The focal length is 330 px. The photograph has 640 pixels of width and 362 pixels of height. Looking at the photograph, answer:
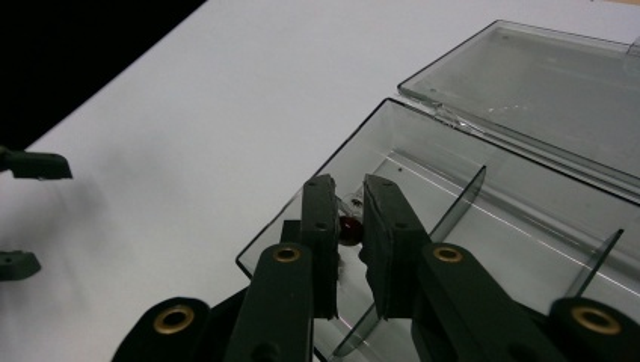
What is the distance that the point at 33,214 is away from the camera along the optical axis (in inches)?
12.35

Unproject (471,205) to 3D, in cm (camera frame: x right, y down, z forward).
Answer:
(8.5, 1.3, 18.1)

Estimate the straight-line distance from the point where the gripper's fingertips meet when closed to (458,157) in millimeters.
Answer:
95

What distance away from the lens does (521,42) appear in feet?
0.736

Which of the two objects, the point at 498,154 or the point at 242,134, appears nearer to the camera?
the point at 498,154

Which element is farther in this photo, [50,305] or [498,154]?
[50,305]

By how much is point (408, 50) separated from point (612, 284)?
0.201 m

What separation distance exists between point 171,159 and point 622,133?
314mm

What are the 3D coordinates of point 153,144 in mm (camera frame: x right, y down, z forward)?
(-158, -36, 311)

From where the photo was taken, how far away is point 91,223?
280 mm

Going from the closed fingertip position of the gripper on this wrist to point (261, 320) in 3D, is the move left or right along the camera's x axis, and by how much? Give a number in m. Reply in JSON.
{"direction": "left", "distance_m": 0.018}

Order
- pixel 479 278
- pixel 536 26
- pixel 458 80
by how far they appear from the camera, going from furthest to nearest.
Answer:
pixel 536 26 → pixel 458 80 → pixel 479 278

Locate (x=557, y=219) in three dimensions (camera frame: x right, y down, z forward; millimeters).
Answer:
(117, 18, 159)

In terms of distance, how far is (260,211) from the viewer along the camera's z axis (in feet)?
0.748

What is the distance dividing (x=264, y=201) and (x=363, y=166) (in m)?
0.076

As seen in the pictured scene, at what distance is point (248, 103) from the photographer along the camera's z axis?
0.295 meters

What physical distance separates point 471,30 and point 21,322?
40.9 centimetres

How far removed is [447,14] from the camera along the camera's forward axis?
0.889ft

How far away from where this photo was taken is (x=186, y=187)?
26.5 centimetres

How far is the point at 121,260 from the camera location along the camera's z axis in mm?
247

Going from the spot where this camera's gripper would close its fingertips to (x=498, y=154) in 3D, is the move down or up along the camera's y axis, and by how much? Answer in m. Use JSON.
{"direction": "up", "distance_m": 0.021}

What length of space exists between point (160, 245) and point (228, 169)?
0.075 meters

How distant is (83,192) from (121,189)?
0.157 ft

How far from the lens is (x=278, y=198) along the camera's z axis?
0.229m

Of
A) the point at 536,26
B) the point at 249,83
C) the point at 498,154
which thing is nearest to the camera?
the point at 498,154

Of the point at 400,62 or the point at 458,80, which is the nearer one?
the point at 458,80

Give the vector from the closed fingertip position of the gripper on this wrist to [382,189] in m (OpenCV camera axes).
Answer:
(0.010, -0.006, -0.017)
